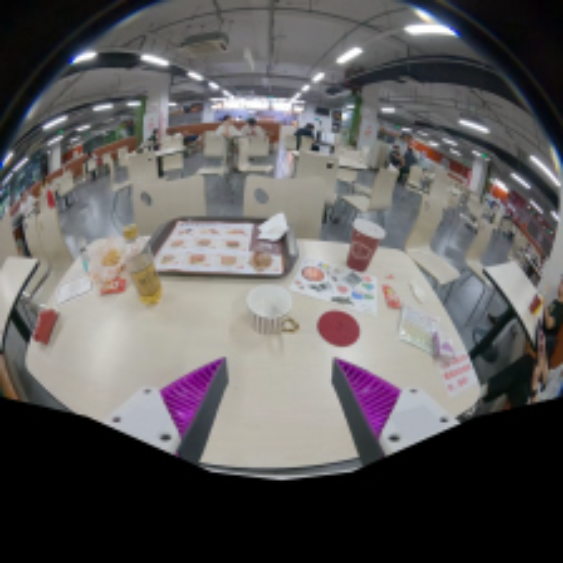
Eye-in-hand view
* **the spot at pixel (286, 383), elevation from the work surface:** 0 centimetres
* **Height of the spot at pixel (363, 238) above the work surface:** 11 centimetres
